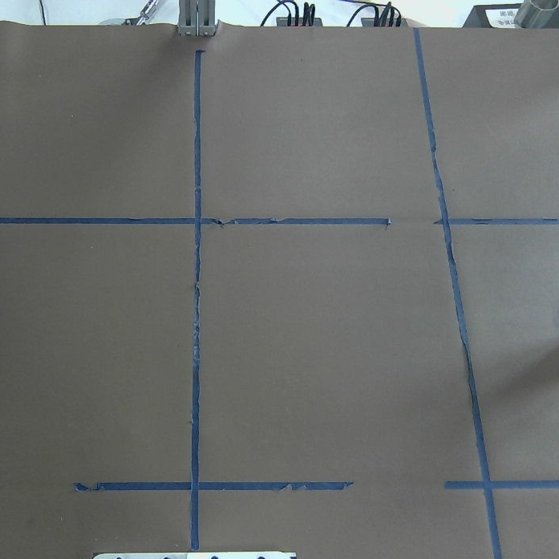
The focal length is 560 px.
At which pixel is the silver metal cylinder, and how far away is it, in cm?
(531, 14), 107.6 cm
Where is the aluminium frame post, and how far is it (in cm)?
(196, 18), 98.9 cm
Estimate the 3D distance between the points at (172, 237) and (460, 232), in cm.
46.5
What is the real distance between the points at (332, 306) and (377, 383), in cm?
13.1
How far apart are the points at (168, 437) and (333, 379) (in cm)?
25.3
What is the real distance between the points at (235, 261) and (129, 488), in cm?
36.9
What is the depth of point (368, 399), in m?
0.798
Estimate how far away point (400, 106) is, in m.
0.983
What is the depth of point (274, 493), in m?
0.758
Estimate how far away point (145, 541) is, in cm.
73.4
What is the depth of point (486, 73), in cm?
101.3
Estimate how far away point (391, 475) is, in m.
0.765
